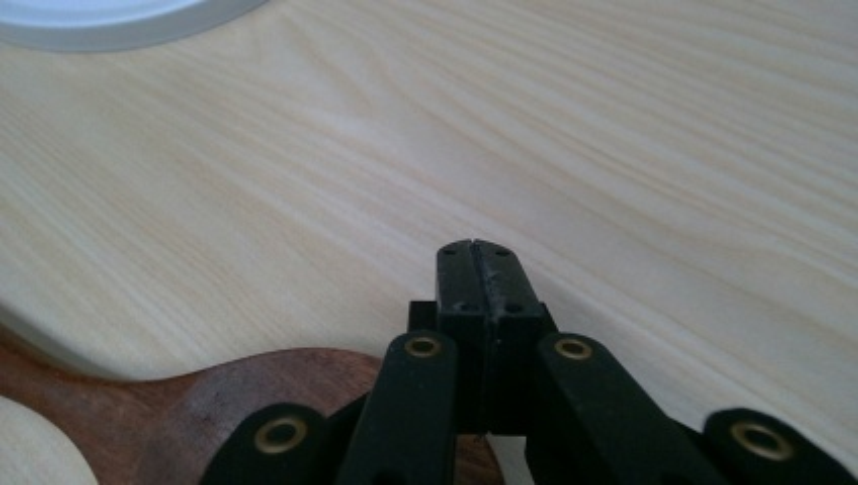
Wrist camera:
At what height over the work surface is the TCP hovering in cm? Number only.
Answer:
2.8
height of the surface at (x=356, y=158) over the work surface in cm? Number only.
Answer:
0.0
